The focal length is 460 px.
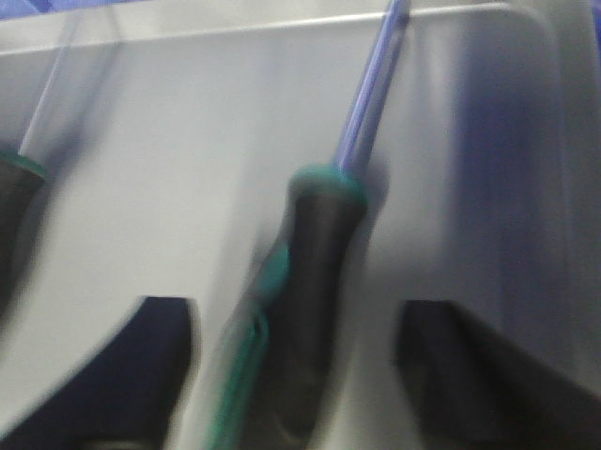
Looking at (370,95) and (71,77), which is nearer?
(370,95)

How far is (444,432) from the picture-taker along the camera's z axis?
0.070 metres

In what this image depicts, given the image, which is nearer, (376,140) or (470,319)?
(470,319)

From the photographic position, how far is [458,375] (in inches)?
3.15

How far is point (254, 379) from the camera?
5.05 inches

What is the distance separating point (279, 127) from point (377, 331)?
0.322 ft

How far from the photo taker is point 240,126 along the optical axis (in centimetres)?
21.4

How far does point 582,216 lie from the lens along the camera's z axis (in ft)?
0.511

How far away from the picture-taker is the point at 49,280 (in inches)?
8.28

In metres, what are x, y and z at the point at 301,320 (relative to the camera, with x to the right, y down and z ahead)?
(0.000, 0.032, 0.137)

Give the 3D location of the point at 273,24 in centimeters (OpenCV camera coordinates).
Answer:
(-1.3, -9.2, 23.1)

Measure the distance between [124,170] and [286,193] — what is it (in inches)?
3.34

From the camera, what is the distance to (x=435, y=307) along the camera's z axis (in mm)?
99

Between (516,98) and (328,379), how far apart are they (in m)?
0.128

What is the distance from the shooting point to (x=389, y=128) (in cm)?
19.3

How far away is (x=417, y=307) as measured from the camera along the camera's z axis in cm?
9.9

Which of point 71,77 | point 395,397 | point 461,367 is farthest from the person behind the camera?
point 71,77

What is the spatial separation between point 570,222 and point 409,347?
9.6 cm

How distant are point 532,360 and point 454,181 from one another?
0.102 m

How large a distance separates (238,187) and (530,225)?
0.373 feet

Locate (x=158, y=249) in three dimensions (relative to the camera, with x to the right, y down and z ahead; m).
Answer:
(-0.061, 0.017, 0.199)

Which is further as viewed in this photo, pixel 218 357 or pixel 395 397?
pixel 218 357

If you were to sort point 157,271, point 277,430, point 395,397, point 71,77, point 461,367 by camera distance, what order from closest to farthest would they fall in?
point 461,367 → point 277,430 → point 395,397 → point 157,271 → point 71,77
